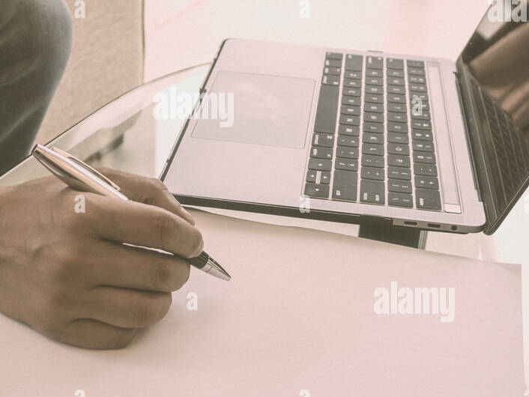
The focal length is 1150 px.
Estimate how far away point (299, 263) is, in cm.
70.5
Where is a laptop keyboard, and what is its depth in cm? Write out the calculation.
Pixel: (372, 133)
Edges: (361, 55), (384, 203)
Apparent size = √((384 − 361)² + (203 − 55)²) = 150 px
Actual size ≈ 10.8 cm
Depth = focal length × actual size ÷ apparent size = 1150 × 10.8 ÷ 150 = 82.8 cm
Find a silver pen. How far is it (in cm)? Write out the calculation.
Pixel: (106, 189)
Edges: (37, 144), (229, 279)
Apparent size = √((229 − 37)² + (279 − 144)²) = 235 px
Actual size ≈ 13.4 cm
Depth = focal length × actual size ÷ apparent size = 1150 × 13.4 ÷ 235 = 65.6 cm
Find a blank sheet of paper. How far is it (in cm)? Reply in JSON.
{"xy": [260, 347], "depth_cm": 63.8}
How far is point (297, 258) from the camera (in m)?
0.71
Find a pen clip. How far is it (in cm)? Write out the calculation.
Pixel: (88, 168)
Edges: (53, 147), (121, 189)
Apparent size = √((121 − 53)² + (189 − 147)²) = 80 px
Actual size ≈ 4.7 cm
Depth = focal length × actual size ÷ apparent size = 1150 × 4.7 ÷ 80 = 67.6 cm
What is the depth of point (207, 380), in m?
0.61
